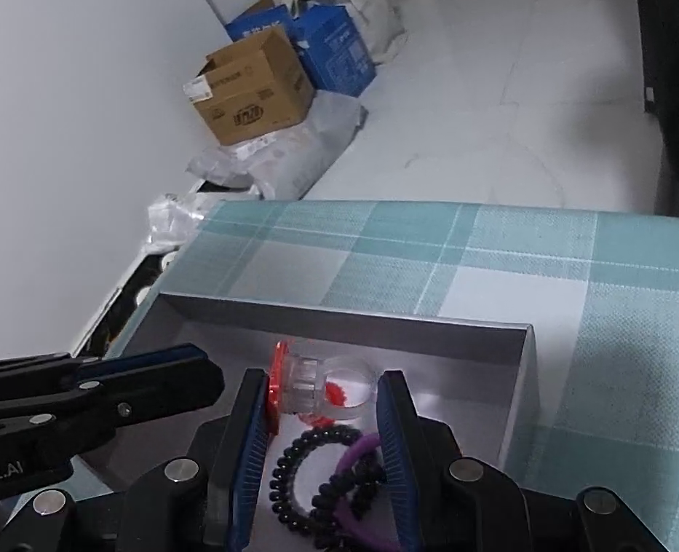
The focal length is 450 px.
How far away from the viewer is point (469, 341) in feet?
0.474

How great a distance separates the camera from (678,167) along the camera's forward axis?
324mm

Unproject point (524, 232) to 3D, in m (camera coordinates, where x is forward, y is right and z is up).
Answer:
(0.223, 0.098, 0.023)

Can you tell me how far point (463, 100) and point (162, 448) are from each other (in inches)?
43.74

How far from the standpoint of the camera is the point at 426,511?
0.070 metres

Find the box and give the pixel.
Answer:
[522, 381]

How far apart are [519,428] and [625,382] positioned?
0.072m

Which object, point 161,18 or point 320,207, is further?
point 161,18

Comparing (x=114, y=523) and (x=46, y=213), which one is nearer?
(x=114, y=523)

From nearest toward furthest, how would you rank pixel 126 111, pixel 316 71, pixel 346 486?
pixel 346 486 < pixel 126 111 < pixel 316 71

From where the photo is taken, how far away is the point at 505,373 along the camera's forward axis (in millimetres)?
153

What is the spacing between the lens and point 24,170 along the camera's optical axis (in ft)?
2.617

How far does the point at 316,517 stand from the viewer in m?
0.160

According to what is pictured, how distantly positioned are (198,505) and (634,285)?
195mm

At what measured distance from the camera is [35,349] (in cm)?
87.1

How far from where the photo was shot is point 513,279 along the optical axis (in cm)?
20.9

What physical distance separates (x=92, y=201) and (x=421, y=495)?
1.087 meters

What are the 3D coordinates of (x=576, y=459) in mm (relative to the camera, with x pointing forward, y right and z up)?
(143, 90, -70)
